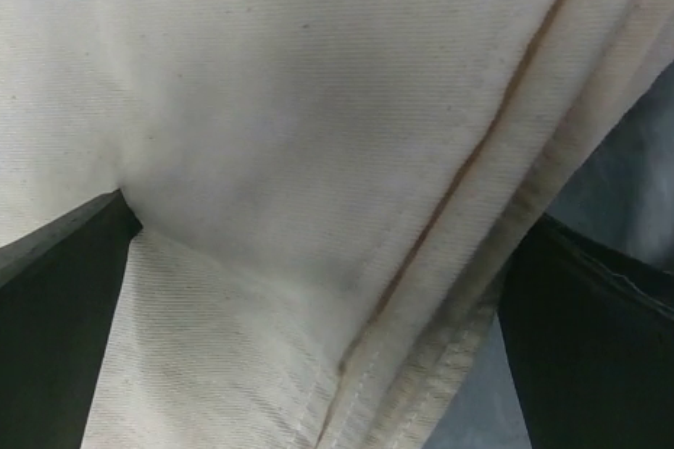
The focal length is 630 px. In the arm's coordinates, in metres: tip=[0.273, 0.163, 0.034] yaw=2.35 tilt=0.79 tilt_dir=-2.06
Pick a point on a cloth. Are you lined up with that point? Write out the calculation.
Cloth: pixel (300, 9)
Going straight down, the gripper lands at: (301, 204)
Offset right in the picture ≈ 0.004 m
Offset up in the picture ≈ 0.045 m
Picture right, in the arm's axes = (cos(yaw), sin(yaw)) = (cos(2.35), sin(2.35)) = (-0.703, 0.711)
Picture up, in the arm's axes = (-sin(yaw), cos(yaw)) = (-0.711, -0.703)
Move = offset right · picture right + offset up · picture up = 0.004 · (-0.703, 0.711) + 0.045 · (-0.711, -0.703) = (-0.035, -0.029) m
Goal = tip + move = (0.273, 0.163) + (-0.035, -0.029) = (0.238, 0.134) m
Distance to move = √((-0.035)² + (-0.029)²) = 0.045 m
Lined up (within 0.02 m)? 0.045 ≥ 0.02, so no
